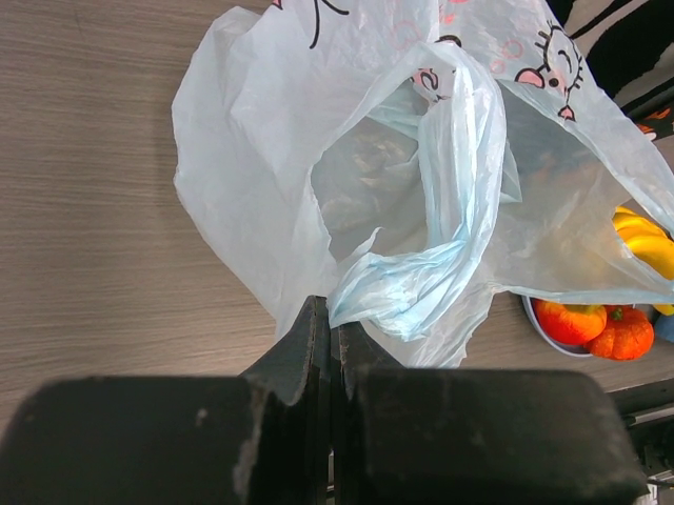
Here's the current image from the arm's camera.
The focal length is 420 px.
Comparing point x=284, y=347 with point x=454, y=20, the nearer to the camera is point x=284, y=347.
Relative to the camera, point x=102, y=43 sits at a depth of 0.367 meters.
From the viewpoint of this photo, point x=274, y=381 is 0.078 meters away.
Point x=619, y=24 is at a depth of 0.383 meters.
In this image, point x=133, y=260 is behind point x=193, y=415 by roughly 0.332 meters.
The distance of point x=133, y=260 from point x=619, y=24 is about 0.497 meters.
